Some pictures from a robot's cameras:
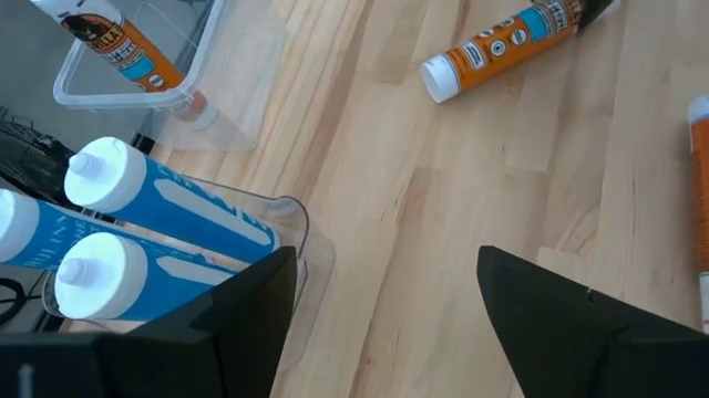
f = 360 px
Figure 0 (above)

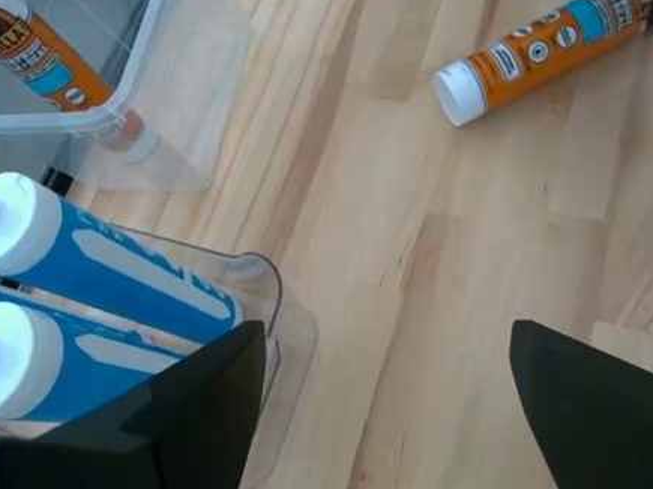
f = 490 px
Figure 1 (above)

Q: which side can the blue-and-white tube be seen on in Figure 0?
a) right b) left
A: b) left
